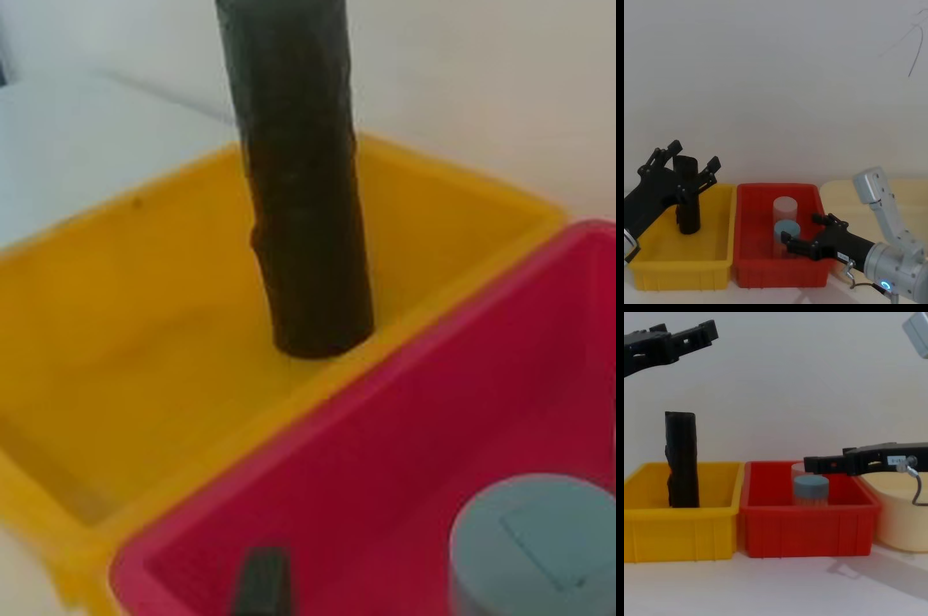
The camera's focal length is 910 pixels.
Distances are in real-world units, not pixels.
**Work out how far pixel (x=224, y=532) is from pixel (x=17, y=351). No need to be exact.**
18 centimetres

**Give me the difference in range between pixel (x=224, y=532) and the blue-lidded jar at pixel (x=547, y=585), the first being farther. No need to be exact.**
6 centimetres

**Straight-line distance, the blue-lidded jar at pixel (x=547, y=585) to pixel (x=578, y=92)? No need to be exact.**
27 centimetres

